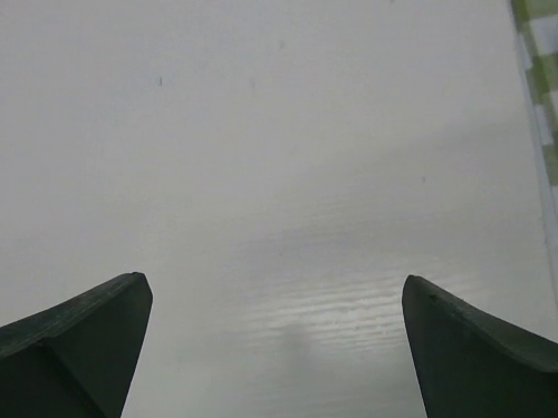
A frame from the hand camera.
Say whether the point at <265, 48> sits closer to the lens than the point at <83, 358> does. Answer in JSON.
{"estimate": false}
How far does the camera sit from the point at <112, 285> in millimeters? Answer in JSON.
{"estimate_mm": 125}
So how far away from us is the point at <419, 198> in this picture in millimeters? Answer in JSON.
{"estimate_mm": 242}
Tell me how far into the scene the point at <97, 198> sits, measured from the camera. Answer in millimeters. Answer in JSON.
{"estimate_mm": 301}
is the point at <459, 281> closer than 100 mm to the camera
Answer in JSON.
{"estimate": false}
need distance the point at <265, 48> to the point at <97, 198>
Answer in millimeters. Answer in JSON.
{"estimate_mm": 153}
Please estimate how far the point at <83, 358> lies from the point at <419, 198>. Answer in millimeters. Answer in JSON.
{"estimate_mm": 191}
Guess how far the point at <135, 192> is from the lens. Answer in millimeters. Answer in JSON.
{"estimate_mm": 294}
